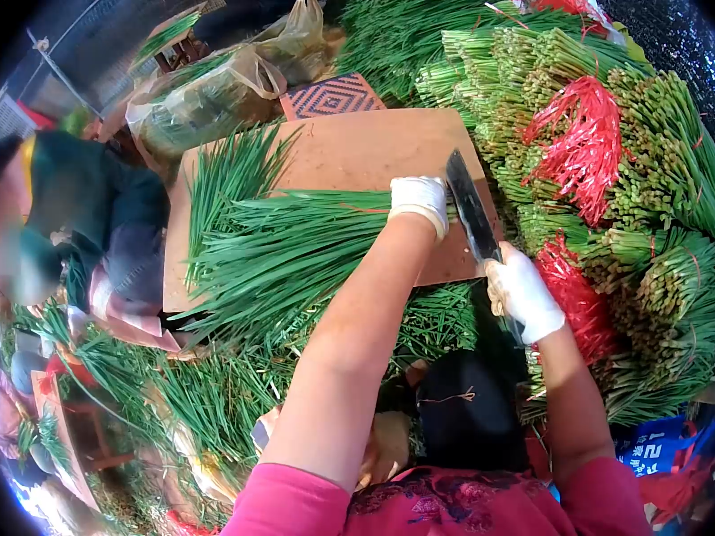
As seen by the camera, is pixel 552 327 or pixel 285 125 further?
pixel 285 125

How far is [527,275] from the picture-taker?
0.879 feet

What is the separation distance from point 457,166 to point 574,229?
26.6cm

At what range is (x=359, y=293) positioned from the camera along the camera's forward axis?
259 mm

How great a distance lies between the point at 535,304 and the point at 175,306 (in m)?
0.568

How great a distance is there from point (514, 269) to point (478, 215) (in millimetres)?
100

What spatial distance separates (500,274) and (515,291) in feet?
0.091

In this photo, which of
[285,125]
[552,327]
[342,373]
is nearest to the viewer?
[342,373]

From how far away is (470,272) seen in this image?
1.429 ft

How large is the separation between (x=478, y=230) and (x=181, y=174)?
0.625 meters

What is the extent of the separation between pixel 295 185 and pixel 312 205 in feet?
0.451

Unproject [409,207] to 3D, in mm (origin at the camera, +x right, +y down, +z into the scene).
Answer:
(65, -76, 332)

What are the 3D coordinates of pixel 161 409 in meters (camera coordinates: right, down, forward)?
(-0.664, 0.471, 0.653)

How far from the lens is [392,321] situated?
0.263 m

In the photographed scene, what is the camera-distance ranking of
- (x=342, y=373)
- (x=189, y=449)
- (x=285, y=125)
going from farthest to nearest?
(x=189, y=449)
(x=285, y=125)
(x=342, y=373)

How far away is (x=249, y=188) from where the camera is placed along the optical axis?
1.595 ft

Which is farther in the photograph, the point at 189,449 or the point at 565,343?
the point at 189,449

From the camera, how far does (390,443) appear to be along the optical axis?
1.434 feet

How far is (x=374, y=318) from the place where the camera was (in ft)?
0.795

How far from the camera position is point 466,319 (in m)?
0.644

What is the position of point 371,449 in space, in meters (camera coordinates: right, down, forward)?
(0.021, 0.318, 0.405)

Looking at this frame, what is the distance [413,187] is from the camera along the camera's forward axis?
1.214ft
